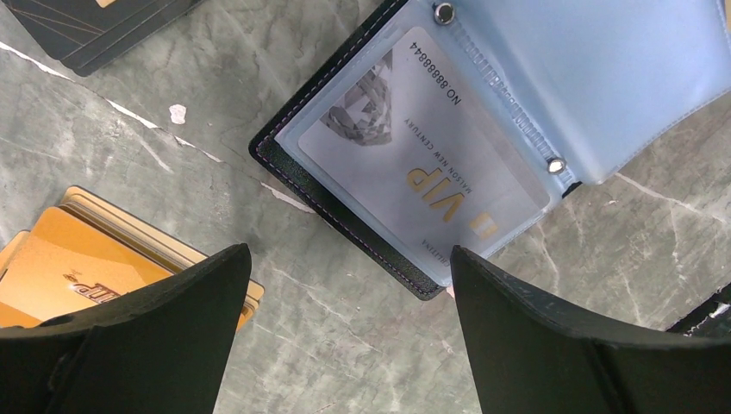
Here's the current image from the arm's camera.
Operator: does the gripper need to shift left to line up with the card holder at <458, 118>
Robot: nope
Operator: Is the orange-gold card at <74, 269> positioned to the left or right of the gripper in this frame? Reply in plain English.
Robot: From the hand's current position, the orange-gold card at <74, 269> is to the left.
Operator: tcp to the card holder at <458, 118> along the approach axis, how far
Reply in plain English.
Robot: The gripper's remaining advance to be level with the card holder at <458, 118> is 0.9 inches.
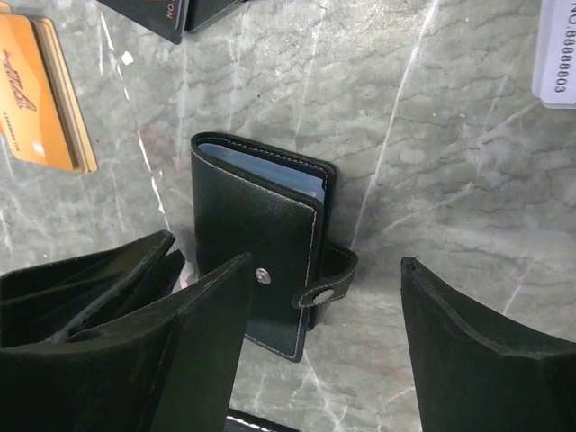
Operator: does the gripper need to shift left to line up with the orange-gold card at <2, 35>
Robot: yep
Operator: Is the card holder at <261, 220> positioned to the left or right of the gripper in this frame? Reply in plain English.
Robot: From the hand's current position, the card holder at <261, 220> is to the left.
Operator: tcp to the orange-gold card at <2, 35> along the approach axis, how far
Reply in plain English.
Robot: The gripper's remaining advance to be level with the orange-gold card at <2, 35> is 5.1 inches.
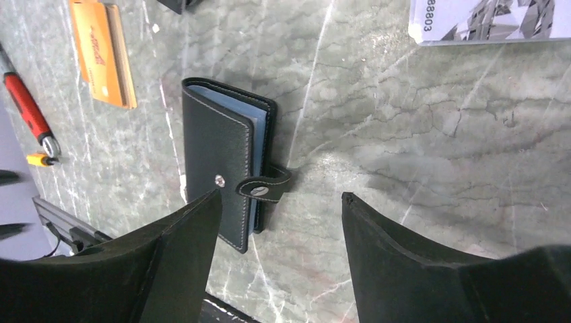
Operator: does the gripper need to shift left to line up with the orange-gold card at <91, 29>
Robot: yep
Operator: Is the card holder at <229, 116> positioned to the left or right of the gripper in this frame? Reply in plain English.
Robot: From the hand's current position, the card holder at <229, 116> is to the left.
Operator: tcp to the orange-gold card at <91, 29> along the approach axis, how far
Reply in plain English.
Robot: The gripper's remaining advance to be level with the orange-gold card at <91, 29> is 6.7 inches.
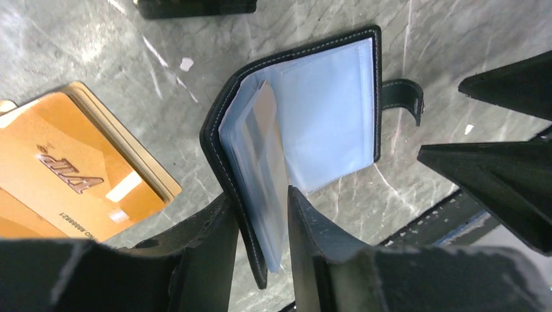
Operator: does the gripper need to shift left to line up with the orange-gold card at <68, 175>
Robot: yep
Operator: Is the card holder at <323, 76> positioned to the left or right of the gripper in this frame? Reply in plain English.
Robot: From the hand's current position, the card holder at <323, 76> is to the right.
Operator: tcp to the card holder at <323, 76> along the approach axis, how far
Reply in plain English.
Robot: The gripper's remaining advance to be level with the card holder at <323, 76> is 2.6 inches.
